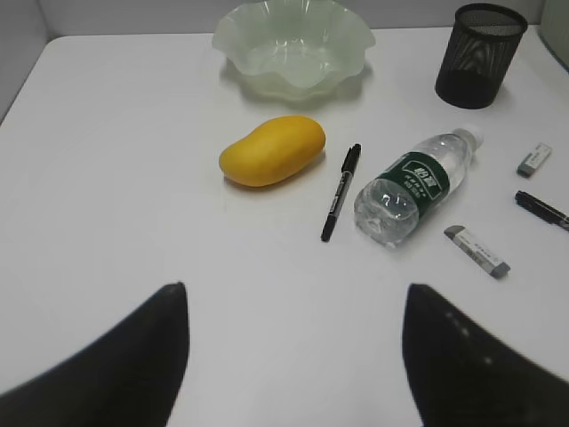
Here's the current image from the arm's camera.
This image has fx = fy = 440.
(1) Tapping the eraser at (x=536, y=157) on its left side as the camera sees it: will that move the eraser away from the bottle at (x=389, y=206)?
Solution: Yes
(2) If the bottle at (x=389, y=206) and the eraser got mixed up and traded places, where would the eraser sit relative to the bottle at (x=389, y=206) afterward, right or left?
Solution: Left
